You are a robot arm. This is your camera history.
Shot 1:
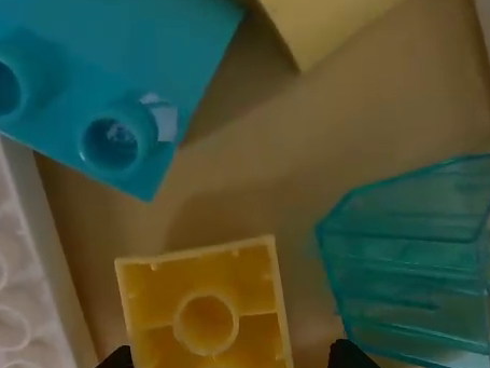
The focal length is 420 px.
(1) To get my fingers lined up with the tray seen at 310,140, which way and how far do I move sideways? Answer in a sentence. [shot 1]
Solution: I need to move sideways to line up with the tray seen at 310,140, and the move is 1.6 cm to the right.
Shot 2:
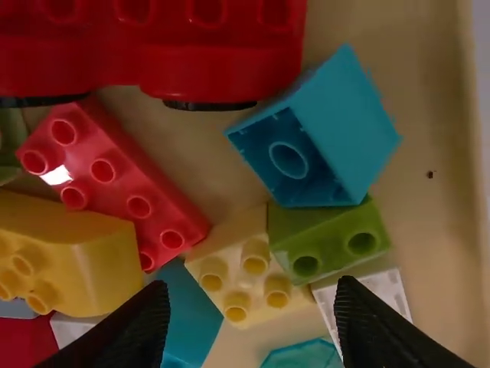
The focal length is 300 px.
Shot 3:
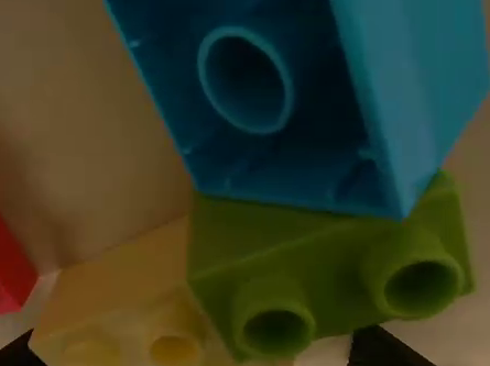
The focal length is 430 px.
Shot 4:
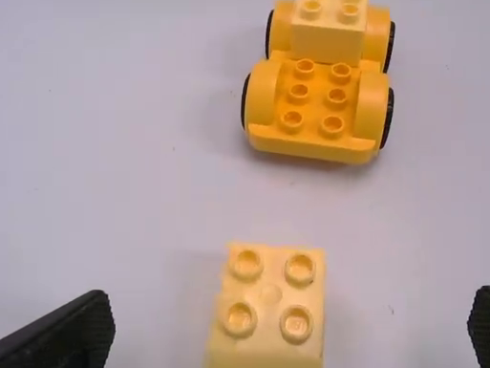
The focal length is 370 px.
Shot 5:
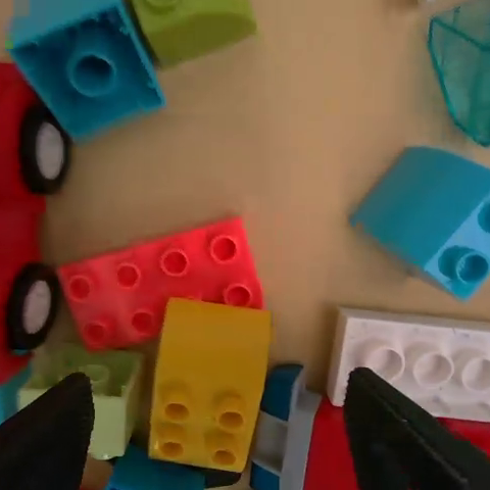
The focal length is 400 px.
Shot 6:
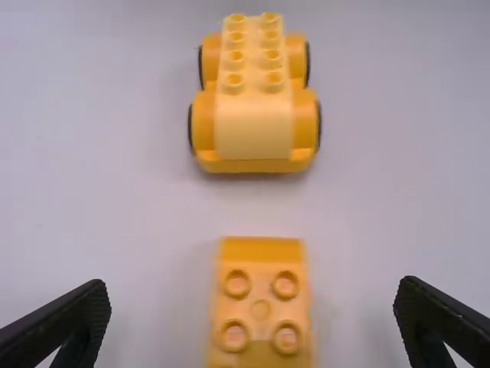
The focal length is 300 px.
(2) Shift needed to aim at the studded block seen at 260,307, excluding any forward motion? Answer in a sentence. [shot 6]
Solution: Centering the claw on the studded block seen at 260,307 means moving it 0.2 cm to the right and 0.3 cm down.
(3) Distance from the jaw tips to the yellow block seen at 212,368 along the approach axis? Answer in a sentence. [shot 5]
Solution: Along the gripper's pointing direction, the yellow block seen at 212,368 lies ahead of the fingertips by 1.9 cm.
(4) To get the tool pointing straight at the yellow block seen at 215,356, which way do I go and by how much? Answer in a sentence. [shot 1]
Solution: Getting the TCP in line with the yellow block seen at 215,356 takes 0.4 cm to the left and 1.3 cm up.
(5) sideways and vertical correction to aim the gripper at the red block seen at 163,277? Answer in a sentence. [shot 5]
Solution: The end effector points straight at the red block seen at 163,277 after shifting 1.8 cm to the left and 0.7 cm up.
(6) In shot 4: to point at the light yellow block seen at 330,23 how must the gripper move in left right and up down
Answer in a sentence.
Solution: Along its own axes, the gripper should go toward the light yellow block seen at 330,23 by 1.6 cm to the right and 6.1 cm up.
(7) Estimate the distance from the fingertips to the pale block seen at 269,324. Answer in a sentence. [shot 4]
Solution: The gap between the jaw tips and the pale block seen at 269,324 is about 1.1 cm.
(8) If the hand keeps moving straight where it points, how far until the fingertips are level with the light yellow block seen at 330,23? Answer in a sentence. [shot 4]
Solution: Looking down the gripper's axis, the fingertips are behind the light yellow block seen at 330,23 by 9.9 cm.
